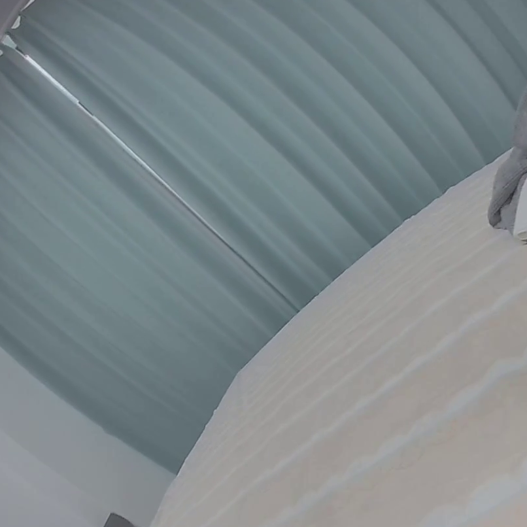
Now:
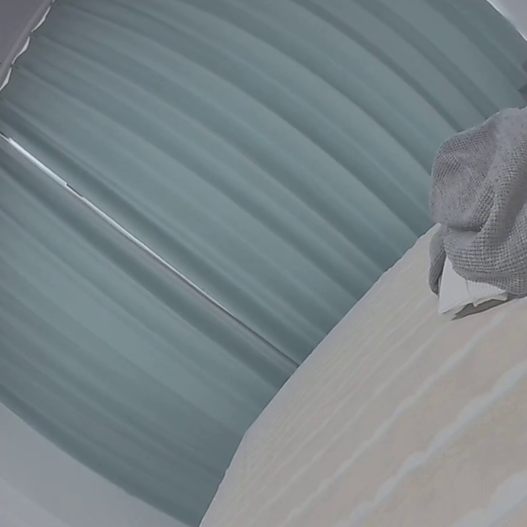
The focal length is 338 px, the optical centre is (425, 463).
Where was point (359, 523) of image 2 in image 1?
[431, 433]
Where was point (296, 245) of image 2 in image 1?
[316, 184]
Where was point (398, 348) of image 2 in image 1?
[450, 273]
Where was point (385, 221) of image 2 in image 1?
[411, 172]
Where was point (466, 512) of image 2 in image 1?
out of view
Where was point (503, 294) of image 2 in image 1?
out of view
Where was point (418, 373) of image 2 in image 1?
[488, 290]
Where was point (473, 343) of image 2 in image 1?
out of view
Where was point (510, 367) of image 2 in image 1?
out of view
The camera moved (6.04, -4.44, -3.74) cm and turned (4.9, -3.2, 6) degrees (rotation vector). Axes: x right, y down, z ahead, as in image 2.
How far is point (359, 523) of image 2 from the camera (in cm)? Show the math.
In image 1: (431, 433)
Lens distortion: small
With the camera's turn undone = (431, 433) rotated by (-4.9, 3.2, -6) degrees = (448, 460)
Disparity in x = 448 − 359 = 89 px
Pixels from centre = 448 − 425 = 23 px
Depth = (focal length × move right − pixels from centre × move ahead) / disparity = (338 × 6.04 − 23 × (-3.74)) / 89 = (2041.52 − (-86.02)) / 89 = 2127.54 / 89 = 23.9 cm
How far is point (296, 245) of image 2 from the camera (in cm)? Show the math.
In image 1: (316, 184)
Lens distortion: too large to triangulate
Depth ≈ 118.5 cm
